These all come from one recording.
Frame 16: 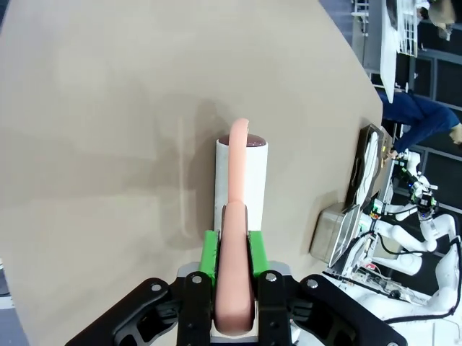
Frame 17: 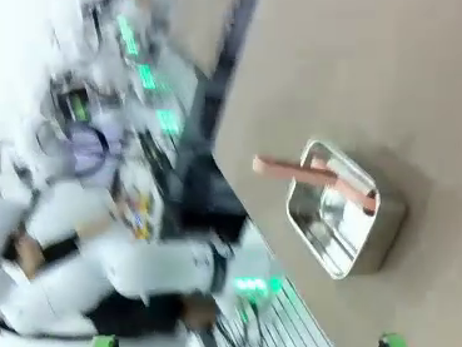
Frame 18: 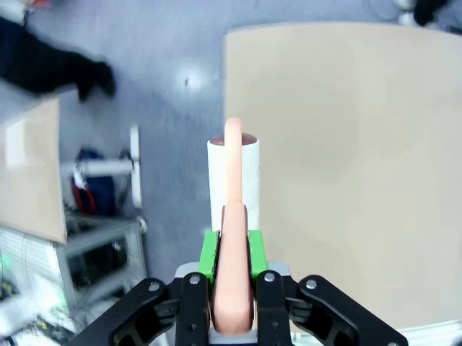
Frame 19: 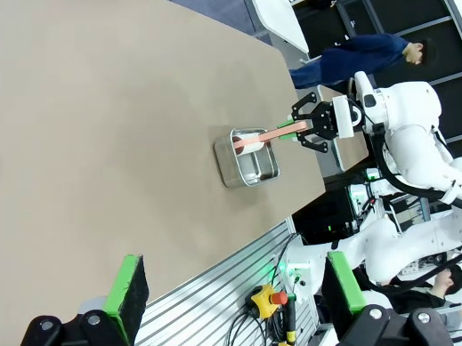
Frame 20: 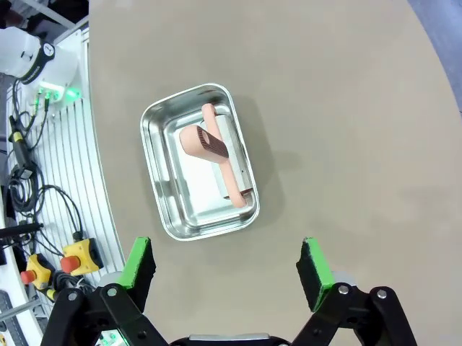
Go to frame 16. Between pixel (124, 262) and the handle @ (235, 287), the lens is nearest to the handle @ (235, 287).
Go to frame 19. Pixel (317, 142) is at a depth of 67.8 centimeters.
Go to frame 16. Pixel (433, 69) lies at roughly 332.8 centimeters from the camera.
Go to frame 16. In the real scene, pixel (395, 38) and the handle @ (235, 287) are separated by 159.4 centimeters, point to point.
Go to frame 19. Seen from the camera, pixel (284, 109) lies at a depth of 109.0 centimeters.
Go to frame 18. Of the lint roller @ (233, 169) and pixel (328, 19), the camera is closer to the lint roller @ (233, 169).
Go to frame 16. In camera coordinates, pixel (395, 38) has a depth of 111.5 centimeters.
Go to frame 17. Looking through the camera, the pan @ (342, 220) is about 62.6 centimeters away.
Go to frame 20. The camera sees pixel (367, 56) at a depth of 32.8 centimeters.
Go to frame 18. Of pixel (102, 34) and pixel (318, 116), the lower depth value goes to pixel (318, 116).
